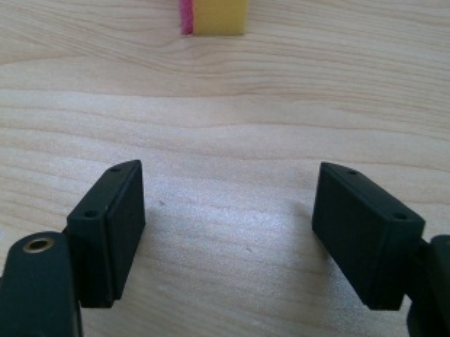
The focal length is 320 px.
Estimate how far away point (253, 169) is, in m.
0.118
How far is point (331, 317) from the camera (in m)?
0.093
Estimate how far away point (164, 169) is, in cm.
11.8
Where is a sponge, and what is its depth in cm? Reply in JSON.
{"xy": [212, 18], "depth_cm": 14.6}
